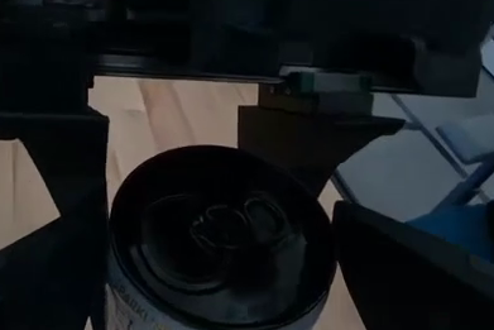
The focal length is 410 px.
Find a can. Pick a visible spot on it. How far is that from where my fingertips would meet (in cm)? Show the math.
Where the fingertips would meet: at (227, 223), depth ≈ 11.0 cm
Can: at (221, 257), depth ≈ 8.8 cm
Ahead = object depth - fingertip depth = 8.8 - 11.0 = -2.2 cm
Right of the fingertips ≈ -0.3 cm
Down from the fingertips ≈ 0.3 cm
Straight-line distance = sqrt(ahead^2 + right^2 + down^2) = sqrt((-2.2)^2 + (-0.3)^2 + 0.3^2) = 2.2 cm
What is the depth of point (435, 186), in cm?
199.2
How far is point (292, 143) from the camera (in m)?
0.122
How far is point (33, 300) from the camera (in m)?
0.065
